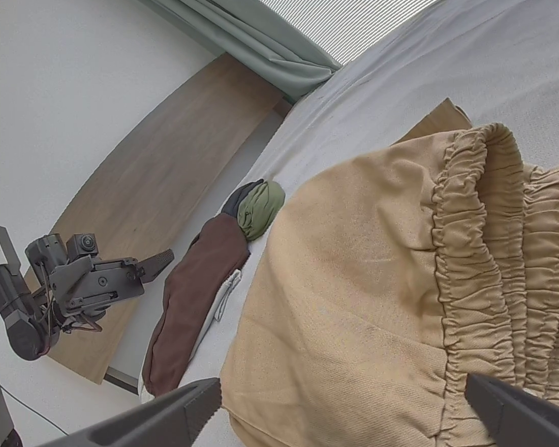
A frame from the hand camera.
depth offset the surface at (206,61) relative to the surface at (206,321) - 33 inches
the surface at (540,361) vs the surface at (237,172) nearer - the surface at (540,361)
the surface at (206,61) ↔ the surface at (422,316) distance - 59 inches
dist the surface at (206,321) to the surface at (540,361) - 17 inches
the surface at (422,316) depth estimate - 4 inches
the surface at (237,172) distance from the surface at (195,139) - 9 inches
the surface at (195,139) range from camera - 43 inches
